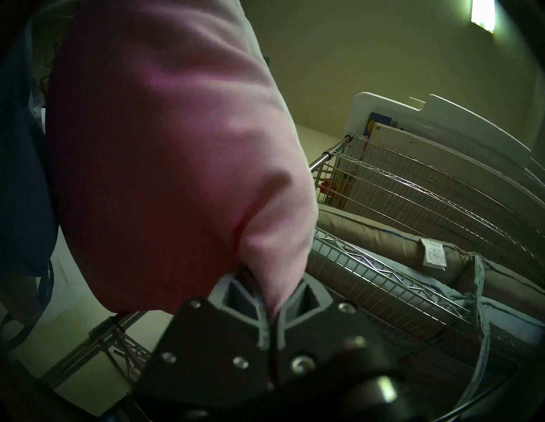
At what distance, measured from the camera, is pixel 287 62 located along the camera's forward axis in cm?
204.0

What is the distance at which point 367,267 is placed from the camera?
0.38 metres

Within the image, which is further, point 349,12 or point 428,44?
point 349,12

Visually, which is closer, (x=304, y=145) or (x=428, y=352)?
(x=428, y=352)

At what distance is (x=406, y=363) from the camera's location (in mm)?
471

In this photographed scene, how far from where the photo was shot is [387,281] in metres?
0.40

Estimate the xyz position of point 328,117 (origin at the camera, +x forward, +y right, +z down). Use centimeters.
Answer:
(208.8, 61.2, -93.7)

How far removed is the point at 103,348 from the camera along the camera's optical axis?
0.22 meters

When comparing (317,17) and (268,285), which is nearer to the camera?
(268,285)

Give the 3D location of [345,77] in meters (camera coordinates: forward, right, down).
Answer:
(1.789, 0.710, -1.208)

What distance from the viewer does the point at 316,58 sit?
1.85 metres

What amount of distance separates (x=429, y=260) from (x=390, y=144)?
1.836 ft

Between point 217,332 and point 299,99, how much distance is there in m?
2.46

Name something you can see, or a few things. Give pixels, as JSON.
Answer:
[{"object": "wire shelf", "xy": [412, 187]}, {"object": "pink cushion", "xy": [177, 146]}]

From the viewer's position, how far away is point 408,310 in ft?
1.26

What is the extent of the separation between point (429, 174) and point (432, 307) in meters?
0.60

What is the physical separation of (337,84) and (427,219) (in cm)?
163.3

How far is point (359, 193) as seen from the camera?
3.150 ft
